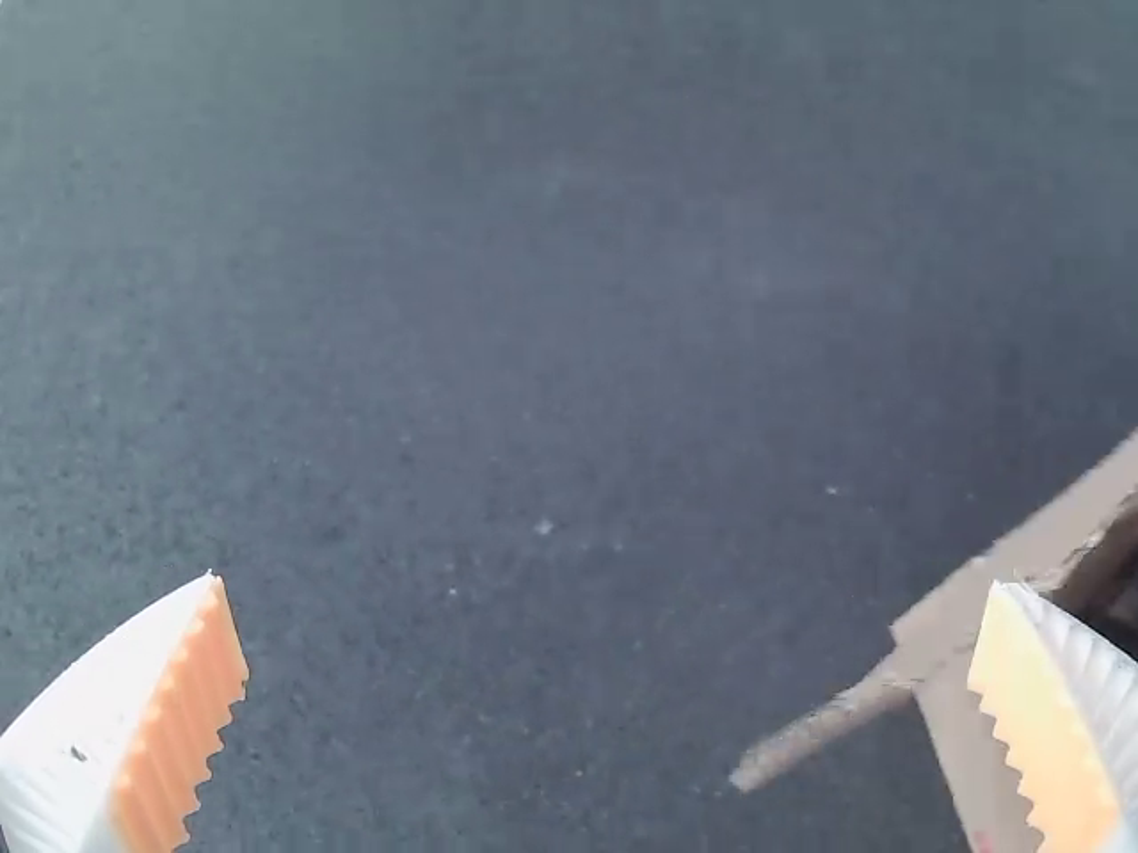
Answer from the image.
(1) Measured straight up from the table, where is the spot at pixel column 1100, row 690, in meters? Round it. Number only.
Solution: 0.20
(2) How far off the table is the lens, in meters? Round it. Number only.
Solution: 0.30
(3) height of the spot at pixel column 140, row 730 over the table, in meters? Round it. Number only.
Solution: 0.20
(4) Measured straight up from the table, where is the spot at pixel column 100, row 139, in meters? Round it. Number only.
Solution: 0.00
